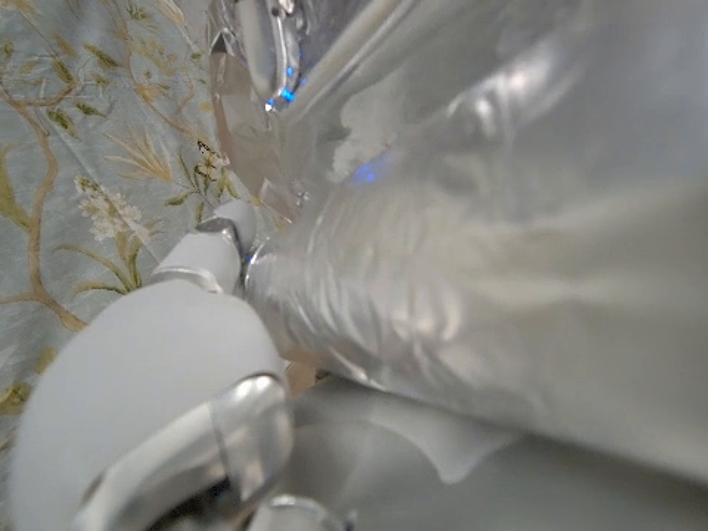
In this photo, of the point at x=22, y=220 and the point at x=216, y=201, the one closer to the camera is the point at x=22, y=220.
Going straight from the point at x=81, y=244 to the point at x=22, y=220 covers 55 mm.
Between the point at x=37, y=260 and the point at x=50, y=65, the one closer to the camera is the point at x=37, y=260.
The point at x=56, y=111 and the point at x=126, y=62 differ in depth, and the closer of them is the point at x=56, y=111.
